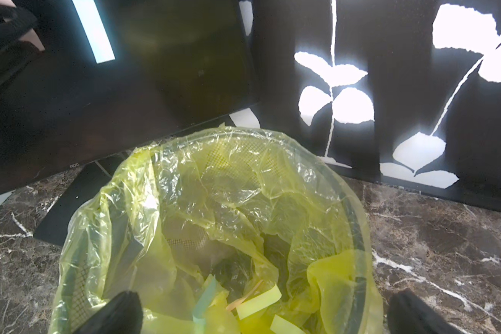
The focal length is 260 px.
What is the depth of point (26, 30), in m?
0.230
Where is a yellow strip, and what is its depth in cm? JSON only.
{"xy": [266, 299], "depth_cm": 37.5}
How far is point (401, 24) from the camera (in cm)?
34.5
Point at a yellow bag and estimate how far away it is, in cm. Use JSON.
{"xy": [223, 202], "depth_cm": 34.1}
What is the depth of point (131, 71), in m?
0.320
